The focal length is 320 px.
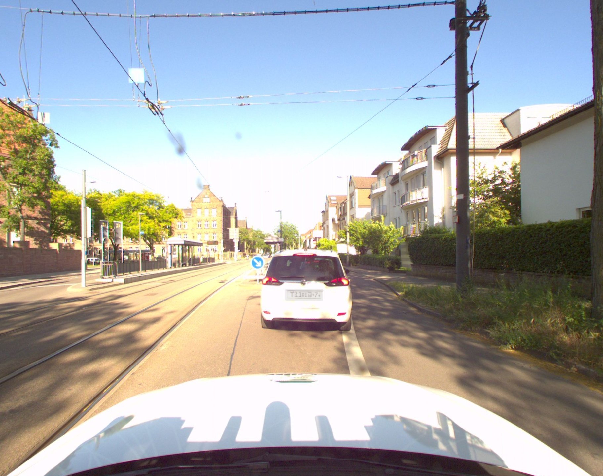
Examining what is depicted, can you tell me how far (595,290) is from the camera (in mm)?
4907

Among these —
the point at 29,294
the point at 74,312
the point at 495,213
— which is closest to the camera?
the point at 74,312

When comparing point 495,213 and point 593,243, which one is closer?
point 593,243

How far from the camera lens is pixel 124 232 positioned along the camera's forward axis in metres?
48.7

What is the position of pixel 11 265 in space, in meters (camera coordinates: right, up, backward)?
(-21.46, -2.01, -22.59)

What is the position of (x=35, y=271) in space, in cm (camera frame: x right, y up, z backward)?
(-2204, -275, -2533)

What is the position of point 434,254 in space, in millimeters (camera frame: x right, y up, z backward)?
(6689, -853, -16543)

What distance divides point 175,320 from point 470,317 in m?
6.42

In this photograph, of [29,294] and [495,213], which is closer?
[29,294]

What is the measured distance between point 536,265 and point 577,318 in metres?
6.59

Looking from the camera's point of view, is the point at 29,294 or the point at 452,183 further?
the point at 452,183

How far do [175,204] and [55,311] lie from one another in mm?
50369

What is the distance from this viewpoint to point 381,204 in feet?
124

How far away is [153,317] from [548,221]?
1180 centimetres

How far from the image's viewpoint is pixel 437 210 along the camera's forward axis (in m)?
25.3

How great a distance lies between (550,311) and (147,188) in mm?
60709

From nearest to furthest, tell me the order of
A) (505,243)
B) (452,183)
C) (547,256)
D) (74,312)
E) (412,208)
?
(74,312) < (547,256) < (505,243) < (452,183) < (412,208)

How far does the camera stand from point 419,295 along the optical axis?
10297 millimetres

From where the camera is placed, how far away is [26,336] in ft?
19.5

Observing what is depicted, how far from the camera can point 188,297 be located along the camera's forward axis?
37.3 feet

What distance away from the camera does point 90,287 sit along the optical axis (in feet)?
46.7

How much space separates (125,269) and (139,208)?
3503 centimetres

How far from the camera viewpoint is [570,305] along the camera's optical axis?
16.9 feet
